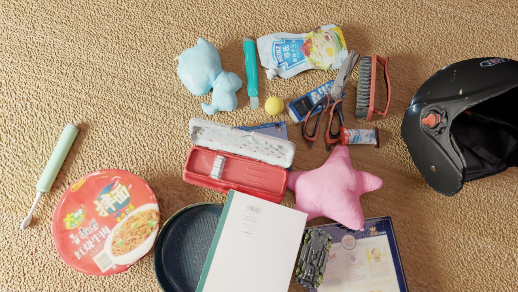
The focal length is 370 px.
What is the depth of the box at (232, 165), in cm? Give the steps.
Edges: (189, 150), (288, 175)
Physical size across the line of sight ≈ 19.4 cm
Size in the image = sqrt((288 - 189)^2 + (175 - 150)^2) = 102 px
Depth = focal length * physical size / size in the image = 370 * 19.4 / 102 = 70.4 cm
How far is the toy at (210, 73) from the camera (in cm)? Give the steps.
Edges: (186, 49), (233, 109)
Physical size across the line of sight ≈ 16.4 cm
Size in the image = sqrt((233 - 186)^2 + (109 - 49)^2) = 76 px
Depth = focal length * physical size / size in the image = 370 * 16.4 / 76 = 79.8 cm
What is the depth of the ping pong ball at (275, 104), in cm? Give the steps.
Edges: (264, 106), (284, 106)
Physical size across the line of sight ≈ 4.2 cm
Size in the image = 284 - 264 = 20 px
Depth = focal length * physical size / size in the image = 370 * 4.2 / 20 = 77.7 cm
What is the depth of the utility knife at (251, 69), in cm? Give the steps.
Edges: (247, 37), (255, 108)
Physical size across the line of sight ≈ 15.8 cm
Size in the image = sqrt((255 - 247)^2 + (108 - 37)^2) = 71 px
Depth = focal length * physical size / size in the image = 370 * 15.8 / 71 = 82.3 cm
